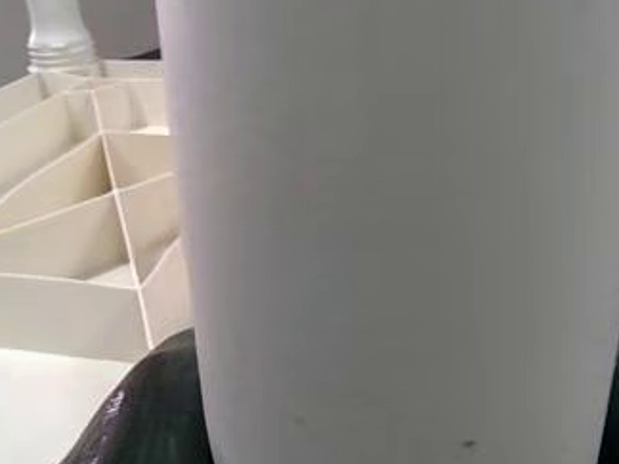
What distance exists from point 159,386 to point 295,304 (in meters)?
0.021

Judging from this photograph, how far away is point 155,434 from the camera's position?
64mm

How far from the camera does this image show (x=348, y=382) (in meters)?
0.054

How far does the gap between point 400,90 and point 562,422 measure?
0.028 meters

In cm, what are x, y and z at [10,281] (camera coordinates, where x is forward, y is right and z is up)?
(31.4, -12.1, -2.0)

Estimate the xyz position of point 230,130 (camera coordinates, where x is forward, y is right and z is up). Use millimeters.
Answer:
(55, -6, 7)

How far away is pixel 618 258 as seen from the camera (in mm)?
57

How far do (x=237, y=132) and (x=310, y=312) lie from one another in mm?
14

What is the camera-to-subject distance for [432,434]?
55 millimetres

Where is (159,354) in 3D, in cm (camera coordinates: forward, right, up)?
(7.4, -1.5, -1.2)

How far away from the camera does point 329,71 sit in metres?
0.051

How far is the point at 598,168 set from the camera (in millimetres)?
54

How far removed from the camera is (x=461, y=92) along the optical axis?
5.1 cm

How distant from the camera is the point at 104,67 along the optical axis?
61.5 centimetres

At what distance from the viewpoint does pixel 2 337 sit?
319mm

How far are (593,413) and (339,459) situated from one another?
0.021 meters
